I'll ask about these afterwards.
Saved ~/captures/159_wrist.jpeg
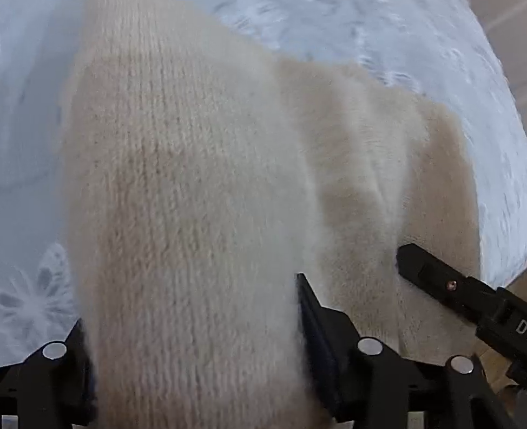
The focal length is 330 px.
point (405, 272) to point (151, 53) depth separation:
67 mm
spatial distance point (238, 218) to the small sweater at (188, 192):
17 mm
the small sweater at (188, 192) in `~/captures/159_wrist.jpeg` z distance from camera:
93 mm
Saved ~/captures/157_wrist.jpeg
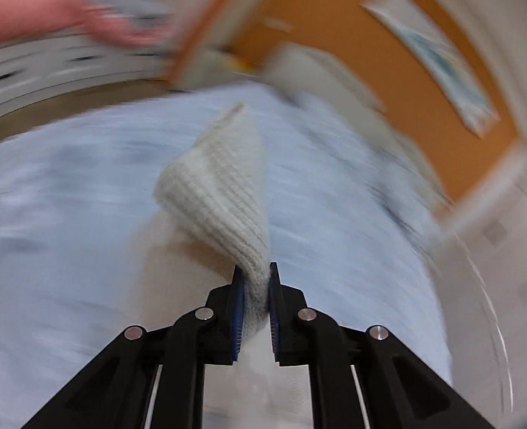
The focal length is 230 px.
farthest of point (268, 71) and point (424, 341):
point (268, 71)
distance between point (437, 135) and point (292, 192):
1617 mm
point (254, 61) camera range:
1581 mm
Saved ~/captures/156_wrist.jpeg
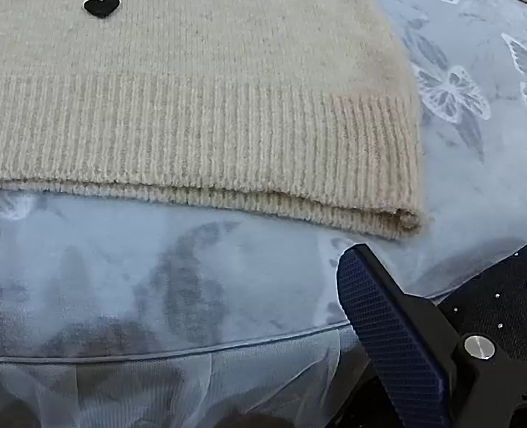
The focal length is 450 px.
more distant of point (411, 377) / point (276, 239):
point (276, 239)
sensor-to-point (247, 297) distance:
190 mm
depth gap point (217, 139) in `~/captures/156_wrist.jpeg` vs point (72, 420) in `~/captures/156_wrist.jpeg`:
43 mm
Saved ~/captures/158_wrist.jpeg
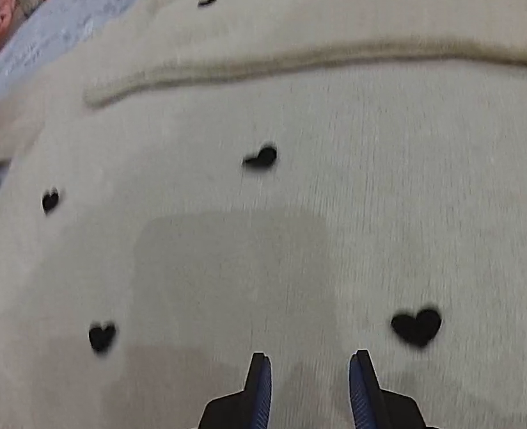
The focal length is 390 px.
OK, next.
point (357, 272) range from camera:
165 mm
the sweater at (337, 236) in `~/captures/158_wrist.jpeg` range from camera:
178 mm
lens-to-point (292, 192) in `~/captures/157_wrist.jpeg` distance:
654 mm
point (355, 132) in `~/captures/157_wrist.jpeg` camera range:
1460 mm
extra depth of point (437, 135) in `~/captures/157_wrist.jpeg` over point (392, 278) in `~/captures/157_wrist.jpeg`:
614 mm
